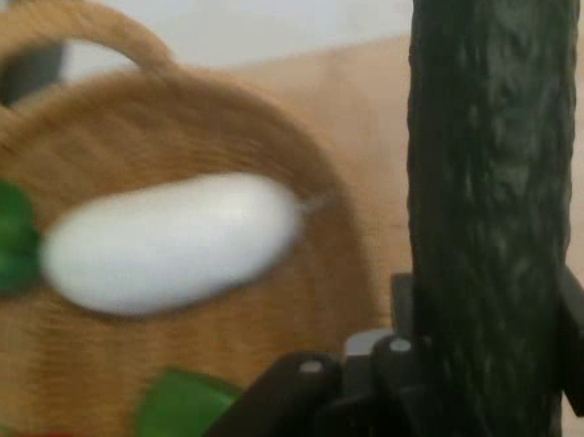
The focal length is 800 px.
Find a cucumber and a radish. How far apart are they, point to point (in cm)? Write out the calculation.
Cucumber: pixel (495, 158), depth: about 14.5 cm
Radish: pixel (166, 242), depth: about 37.2 cm
Difference across the image: about 11.3 cm
Depth difference = 37.2 - 14.5 = 22.7 cm
Distance = sqrt(difference across the image^2 + depth difference^2) = sqrt(11.3^2 + 22.7^2) = 25.4 cm
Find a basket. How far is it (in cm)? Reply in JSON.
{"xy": [232, 118], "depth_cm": 39.5}
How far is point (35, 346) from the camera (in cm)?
43.7
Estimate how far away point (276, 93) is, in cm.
44.1
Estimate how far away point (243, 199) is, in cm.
37.4
